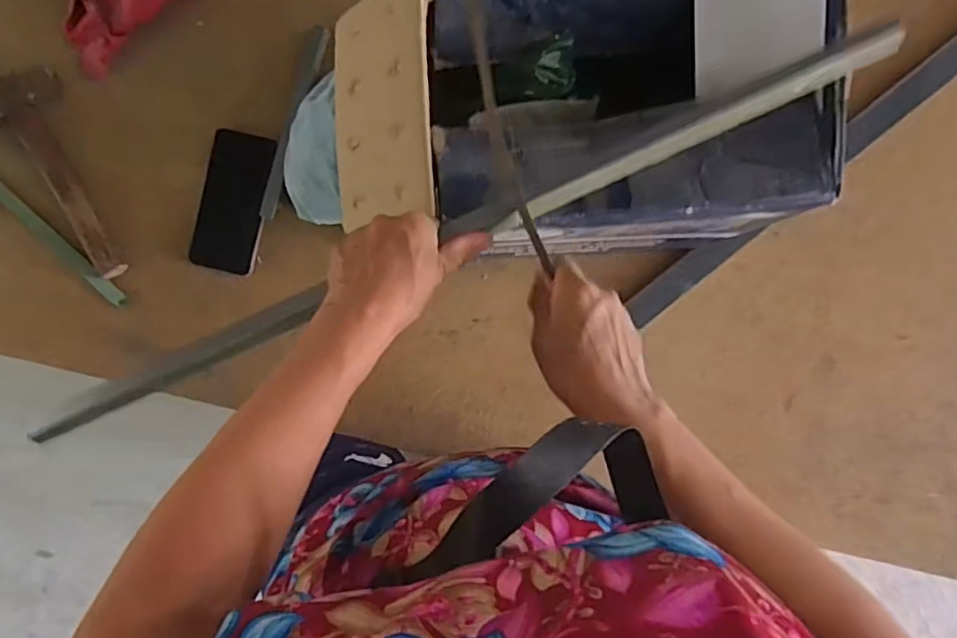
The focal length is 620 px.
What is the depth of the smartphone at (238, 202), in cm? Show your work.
Opposite edges: (249, 133), (218, 272)
True size parallel to the image plane ≈ 16.4 cm
Apparent size = √((249 − 218)² + (272 − 133)²) = 142 px
Distance from the camera = focal length × true size / apparent size = 620 × 16.4 / 142 = 71.6 cm
